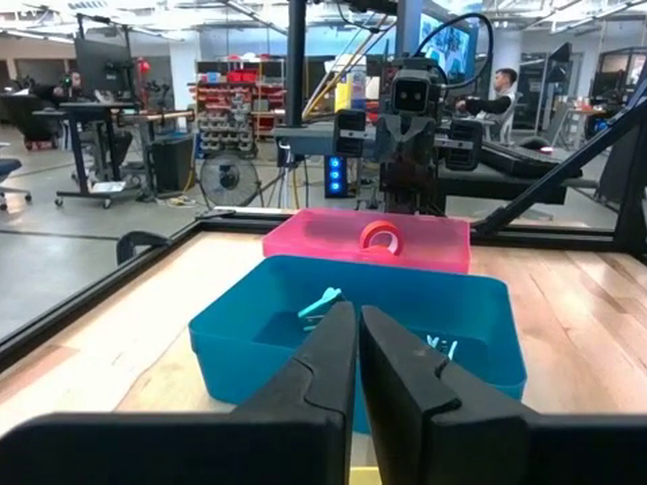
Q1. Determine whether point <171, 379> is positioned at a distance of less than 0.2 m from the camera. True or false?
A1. False.

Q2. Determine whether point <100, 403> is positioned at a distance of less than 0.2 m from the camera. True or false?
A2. False.

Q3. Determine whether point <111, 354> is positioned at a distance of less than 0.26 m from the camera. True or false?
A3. False.

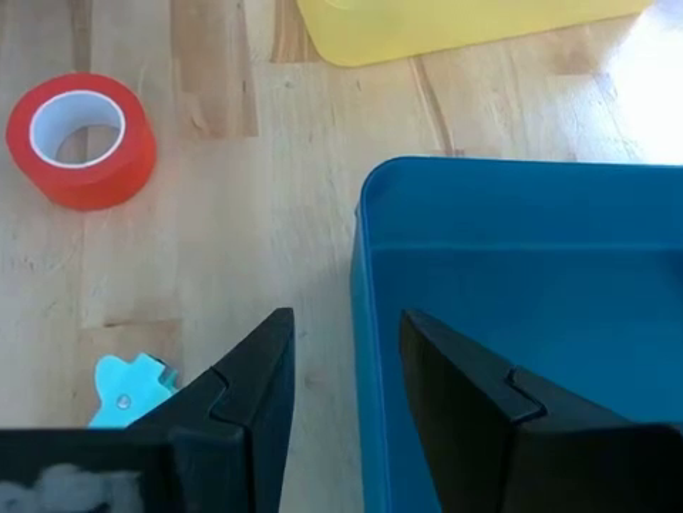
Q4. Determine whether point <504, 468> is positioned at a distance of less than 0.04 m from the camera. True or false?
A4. False.

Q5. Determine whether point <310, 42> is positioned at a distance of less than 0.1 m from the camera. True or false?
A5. False.

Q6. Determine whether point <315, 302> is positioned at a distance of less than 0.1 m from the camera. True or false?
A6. False.

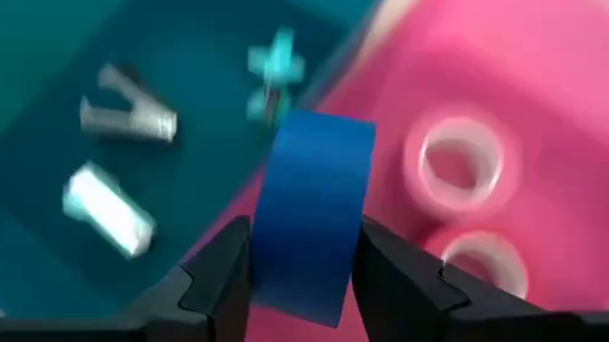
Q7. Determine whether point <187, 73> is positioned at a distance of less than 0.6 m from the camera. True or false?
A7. True.

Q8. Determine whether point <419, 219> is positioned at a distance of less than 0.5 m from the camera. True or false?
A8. True.

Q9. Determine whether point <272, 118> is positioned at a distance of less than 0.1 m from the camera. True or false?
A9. False.

